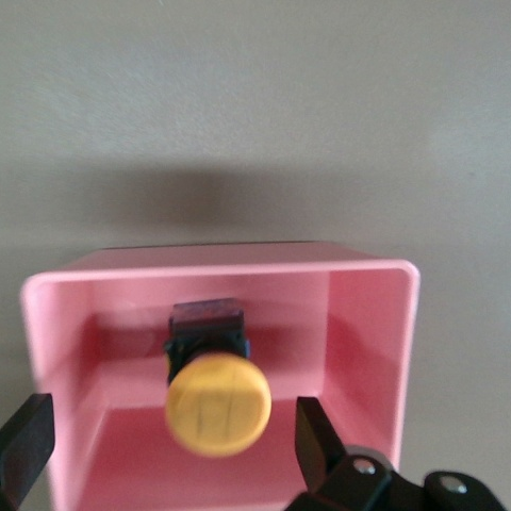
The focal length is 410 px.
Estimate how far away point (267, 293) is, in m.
0.225
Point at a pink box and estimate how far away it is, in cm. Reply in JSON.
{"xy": [329, 309], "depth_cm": 22.8}
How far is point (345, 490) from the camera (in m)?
0.095
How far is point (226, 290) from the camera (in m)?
0.223
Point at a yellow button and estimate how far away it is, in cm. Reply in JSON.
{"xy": [218, 401], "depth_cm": 15.0}
